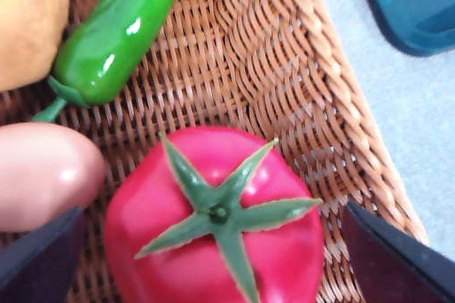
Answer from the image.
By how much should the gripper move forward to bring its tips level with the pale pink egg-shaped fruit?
About 31 millimetres.
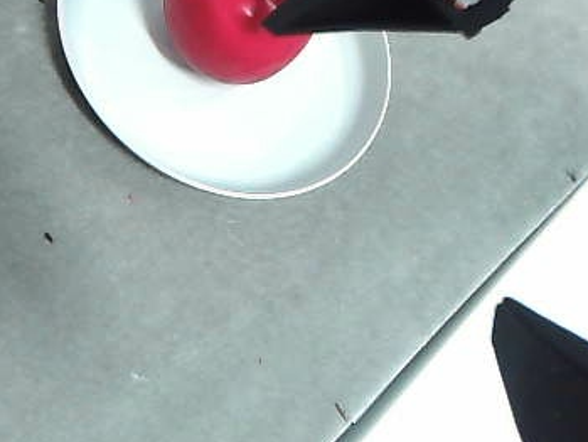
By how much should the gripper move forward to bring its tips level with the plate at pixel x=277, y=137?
About 274 millimetres.
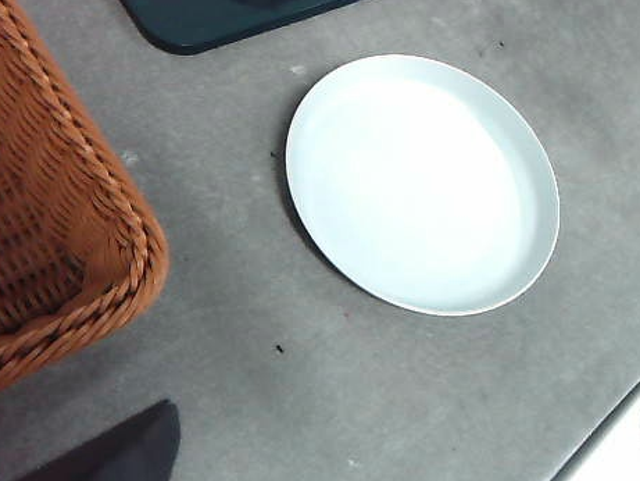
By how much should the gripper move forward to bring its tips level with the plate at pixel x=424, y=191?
About 302 millimetres.
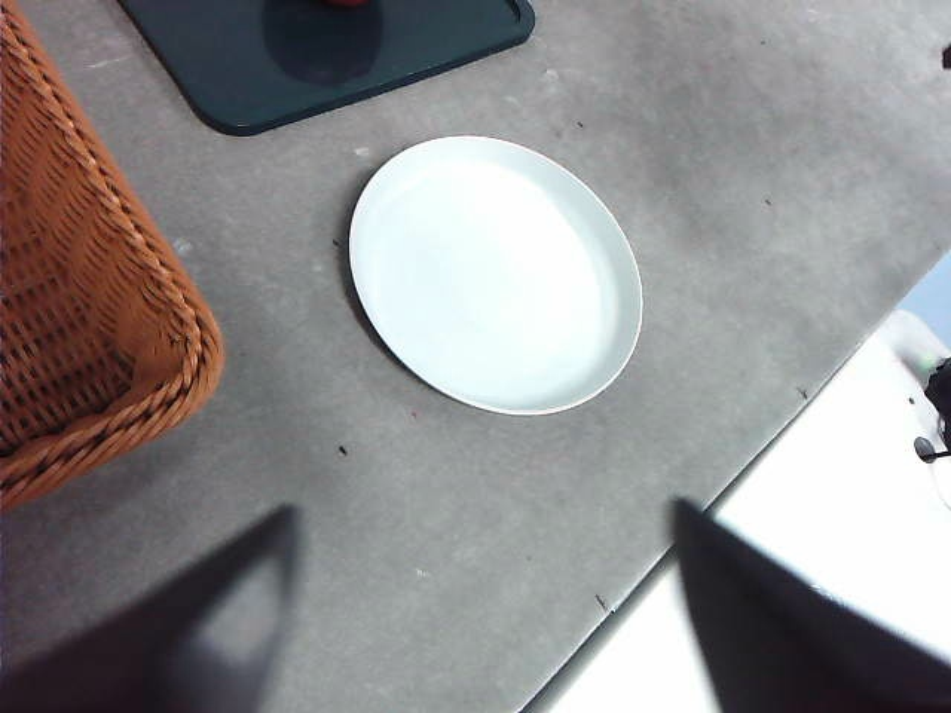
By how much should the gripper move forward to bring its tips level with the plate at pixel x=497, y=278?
About 302 millimetres.
